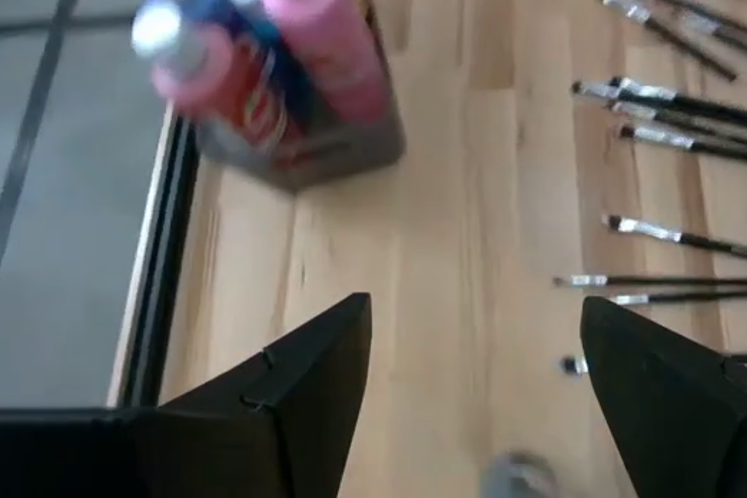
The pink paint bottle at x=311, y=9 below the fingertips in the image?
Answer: No.
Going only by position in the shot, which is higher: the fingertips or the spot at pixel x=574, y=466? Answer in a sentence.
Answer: In the shot, the fingertips appear higher than the spot at pixel x=574, y=466.
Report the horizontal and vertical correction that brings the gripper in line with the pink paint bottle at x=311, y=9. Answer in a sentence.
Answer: Move 0.079 metres left and 0.090 metres up to align with the pink paint bottle at x=311, y=9.
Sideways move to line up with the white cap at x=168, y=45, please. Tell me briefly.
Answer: For the white cap at x=168, y=45: 0.146 metres left.
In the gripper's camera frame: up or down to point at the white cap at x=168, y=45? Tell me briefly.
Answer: Up.
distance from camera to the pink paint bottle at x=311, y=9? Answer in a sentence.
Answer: Its depth is about 0.252 metres.
